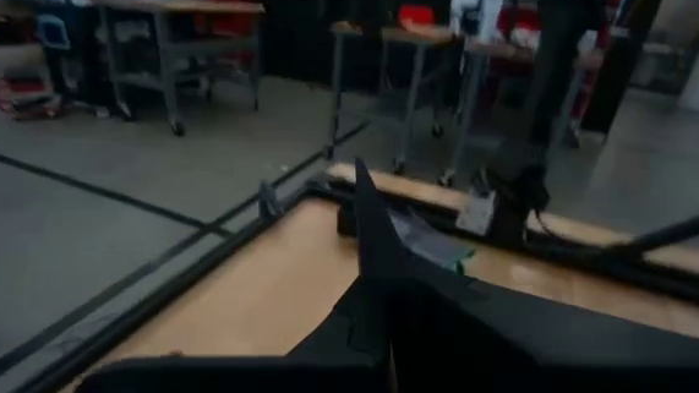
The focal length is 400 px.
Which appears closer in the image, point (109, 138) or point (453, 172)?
point (453, 172)

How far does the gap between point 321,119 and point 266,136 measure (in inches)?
29.10

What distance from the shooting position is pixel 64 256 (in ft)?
5.991

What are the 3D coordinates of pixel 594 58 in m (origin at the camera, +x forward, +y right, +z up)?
(2.228, 1.399, 0.790)

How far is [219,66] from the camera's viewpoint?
3.865m

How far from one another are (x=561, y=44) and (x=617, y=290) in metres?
0.369

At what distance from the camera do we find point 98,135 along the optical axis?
313.1 centimetres

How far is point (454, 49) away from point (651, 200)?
5.921ft

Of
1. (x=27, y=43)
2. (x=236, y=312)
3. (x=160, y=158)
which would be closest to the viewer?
(x=236, y=312)

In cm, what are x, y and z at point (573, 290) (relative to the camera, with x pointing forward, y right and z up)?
(56.9, 33.0, -13.9)

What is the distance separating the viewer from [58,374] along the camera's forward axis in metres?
0.373

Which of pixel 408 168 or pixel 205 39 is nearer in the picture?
pixel 408 168

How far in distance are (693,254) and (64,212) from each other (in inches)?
102.59

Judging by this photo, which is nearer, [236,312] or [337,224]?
[236,312]

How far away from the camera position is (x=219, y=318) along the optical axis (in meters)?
0.469

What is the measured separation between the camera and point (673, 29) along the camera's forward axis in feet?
13.643

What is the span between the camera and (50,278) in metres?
1.689

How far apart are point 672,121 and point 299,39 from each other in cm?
470.9

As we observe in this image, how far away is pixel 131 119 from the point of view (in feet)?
11.310

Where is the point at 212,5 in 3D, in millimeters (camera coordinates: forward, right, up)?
(3350, -1144, 1594)

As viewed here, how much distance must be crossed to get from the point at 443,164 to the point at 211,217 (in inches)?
68.26

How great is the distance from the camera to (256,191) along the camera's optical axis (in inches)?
99.92

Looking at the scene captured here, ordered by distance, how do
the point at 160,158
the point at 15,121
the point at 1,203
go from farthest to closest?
the point at 15,121
the point at 160,158
the point at 1,203
